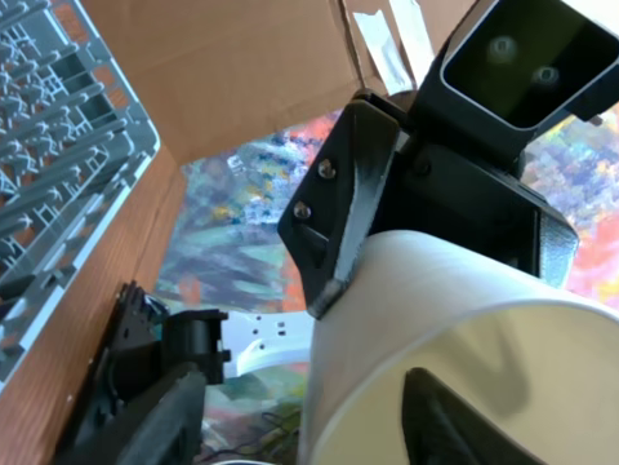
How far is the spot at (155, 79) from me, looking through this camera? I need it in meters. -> Approx. 0.815 meters
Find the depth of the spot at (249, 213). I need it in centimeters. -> Approx. 101.1 centimeters
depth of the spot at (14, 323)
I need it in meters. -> Approx. 0.333 meters
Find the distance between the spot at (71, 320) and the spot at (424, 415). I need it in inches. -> Approx. 20.2 inches
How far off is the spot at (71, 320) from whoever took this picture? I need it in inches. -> Approx. 19.2 inches
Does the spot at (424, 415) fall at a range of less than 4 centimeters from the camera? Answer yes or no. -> No
